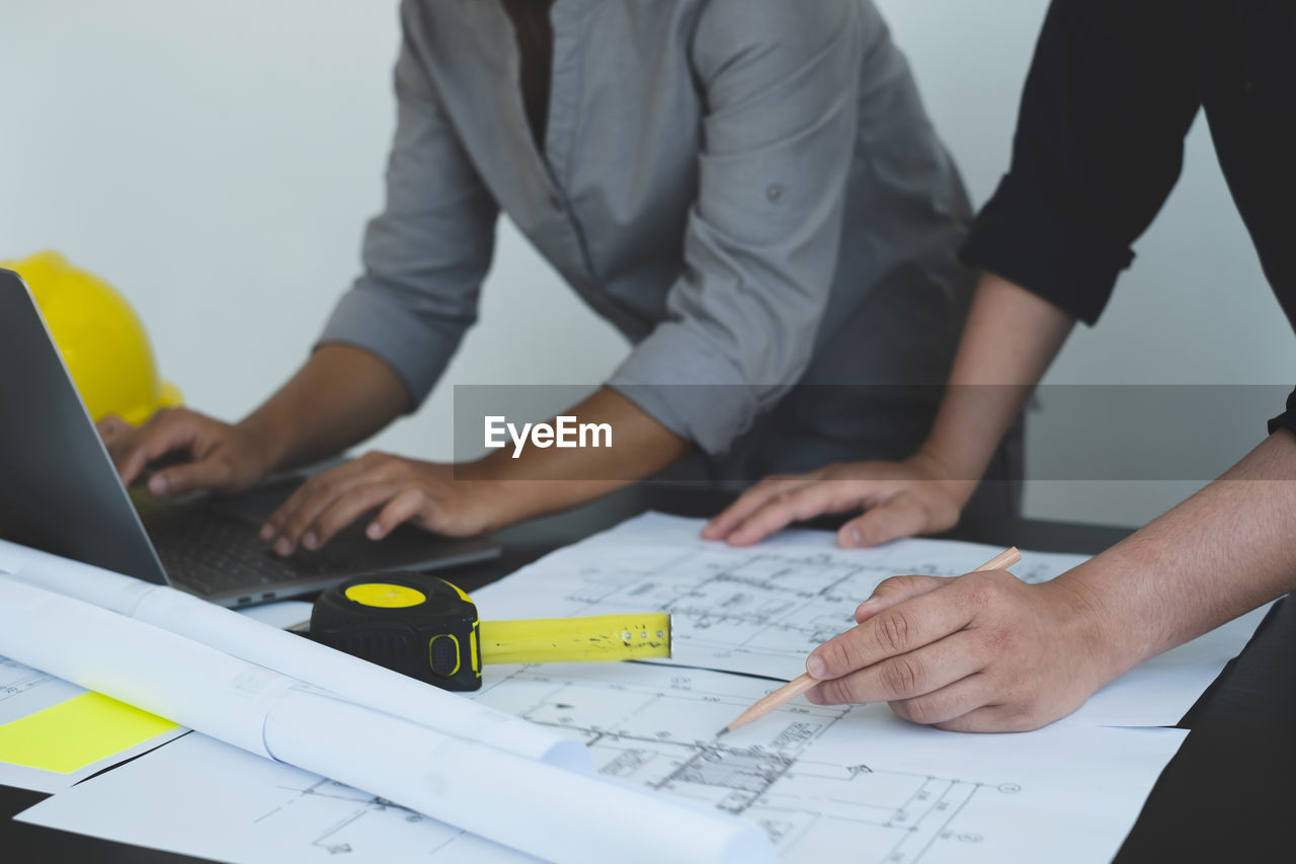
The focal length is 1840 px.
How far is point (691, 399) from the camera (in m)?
1.117
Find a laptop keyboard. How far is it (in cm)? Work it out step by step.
Pixel: (227, 553)
Edges: (149, 532), (354, 568)
Size in pixels = √((354 − 149)² + (568 − 532)²) = 208 px
True size ≈ 11.2 cm
Depth = focal length × true size / size in pixels = 1840 × 11.2 / 208 = 99.1 cm
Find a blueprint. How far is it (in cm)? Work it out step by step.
Pixel: (810, 605)
Edges: (480, 592), (1231, 656)
Size in pixels = √((1231 − 480)² + (656 − 592)²) = 754 px
True size ≈ 37.6 cm
Depth = focal length × true size / size in pixels = 1840 × 37.6 / 754 = 91.8 cm
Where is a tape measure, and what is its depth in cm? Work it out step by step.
Pixel: (458, 633)
Edges: (313, 618), (667, 646)
Size in pixels = √((667 − 313)² + (646 − 618)²) = 355 px
True size ≈ 14.9 cm
Depth = focal length × true size / size in pixels = 1840 × 14.9 / 355 = 77.2 cm
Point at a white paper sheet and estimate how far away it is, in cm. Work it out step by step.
Pixel: (672, 758)
Edges: (27, 812), (1162, 766)
Size in pixels = √((1162 − 27)² + (812 − 766)²) = 1136 px
True size ≈ 42.3 cm
Depth = focal length × true size / size in pixels = 1840 × 42.3 / 1136 = 68.5 cm
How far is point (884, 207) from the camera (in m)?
1.306
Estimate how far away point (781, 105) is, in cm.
111.2
